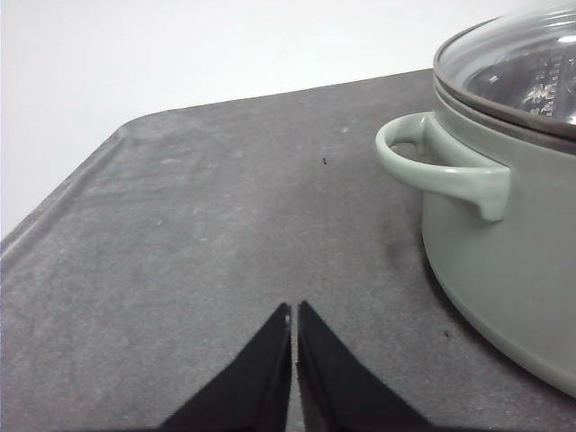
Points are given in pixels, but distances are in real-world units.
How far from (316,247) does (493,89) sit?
17.4 cm

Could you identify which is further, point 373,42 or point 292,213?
point 373,42

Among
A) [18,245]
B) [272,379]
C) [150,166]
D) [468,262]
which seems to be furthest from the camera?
[150,166]

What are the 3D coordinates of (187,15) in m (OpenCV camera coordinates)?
(-0.179, -0.319, 0.657)

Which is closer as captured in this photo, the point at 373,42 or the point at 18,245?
the point at 18,245

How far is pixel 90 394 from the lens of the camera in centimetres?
25.9

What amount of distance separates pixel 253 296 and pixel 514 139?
211 mm

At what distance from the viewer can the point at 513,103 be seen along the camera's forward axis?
0.897 ft

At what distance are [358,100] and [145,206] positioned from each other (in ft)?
1.165

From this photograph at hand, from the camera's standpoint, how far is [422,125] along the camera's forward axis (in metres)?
0.218

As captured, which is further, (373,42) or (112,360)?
(373,42)

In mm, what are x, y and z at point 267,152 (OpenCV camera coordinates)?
(-41, -81, 524)

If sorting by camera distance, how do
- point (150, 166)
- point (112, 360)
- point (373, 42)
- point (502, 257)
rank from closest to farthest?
point (502, 257) → point (112, 360) → point (150, 166) → point (373, 42)

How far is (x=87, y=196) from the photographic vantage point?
501 millimetres

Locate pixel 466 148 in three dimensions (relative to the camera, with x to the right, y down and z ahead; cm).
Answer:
(7.3, -2.9, 18.0)

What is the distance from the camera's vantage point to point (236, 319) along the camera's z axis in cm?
29.1

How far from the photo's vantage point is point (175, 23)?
66.4cm

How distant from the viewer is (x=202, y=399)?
76mm

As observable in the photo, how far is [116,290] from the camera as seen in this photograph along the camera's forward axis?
0.341 metres

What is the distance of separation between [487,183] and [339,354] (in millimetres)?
105

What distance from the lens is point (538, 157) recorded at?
149mm

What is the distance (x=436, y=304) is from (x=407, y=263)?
0.045 m

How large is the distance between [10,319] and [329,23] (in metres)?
0.580
